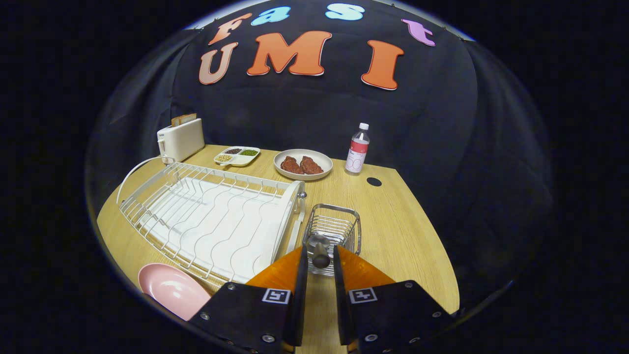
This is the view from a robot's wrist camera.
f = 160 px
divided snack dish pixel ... (x=237, y=156)
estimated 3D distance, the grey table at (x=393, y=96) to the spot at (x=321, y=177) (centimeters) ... Not in frame
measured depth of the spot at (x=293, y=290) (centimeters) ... 7
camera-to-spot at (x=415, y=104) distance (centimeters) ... 49
